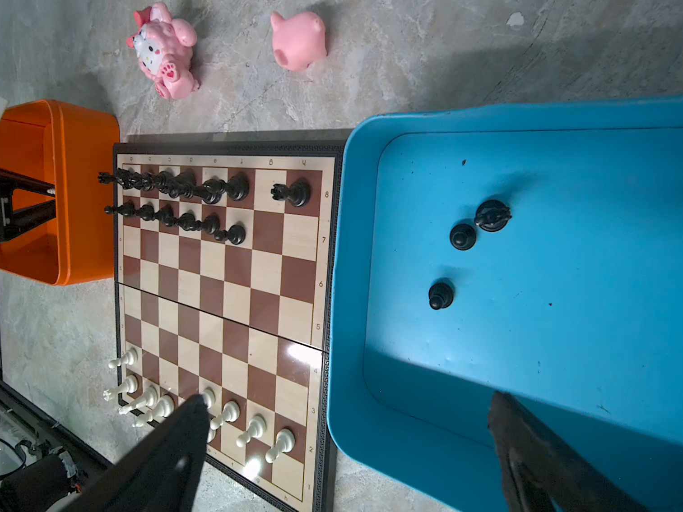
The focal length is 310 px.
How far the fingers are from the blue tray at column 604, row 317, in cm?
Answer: Around 15.6cm.
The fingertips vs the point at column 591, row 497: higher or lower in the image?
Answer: Higher.
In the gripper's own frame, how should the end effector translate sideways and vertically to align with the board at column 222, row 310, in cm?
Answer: Left: 10.9cm, down: 9.0cm.
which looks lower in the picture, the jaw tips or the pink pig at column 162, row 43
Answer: The jaw tips.
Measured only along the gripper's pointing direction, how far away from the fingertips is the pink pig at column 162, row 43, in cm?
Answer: Around 23.8cm.
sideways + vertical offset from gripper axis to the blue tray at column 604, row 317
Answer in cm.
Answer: Right: 14.0cm, down: 2.2cm.
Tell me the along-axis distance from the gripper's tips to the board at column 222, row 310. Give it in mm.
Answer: Around 156mm.
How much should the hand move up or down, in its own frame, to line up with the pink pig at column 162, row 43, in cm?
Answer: Up: 10.9cm.
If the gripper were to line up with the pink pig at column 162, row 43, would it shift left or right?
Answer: Left.
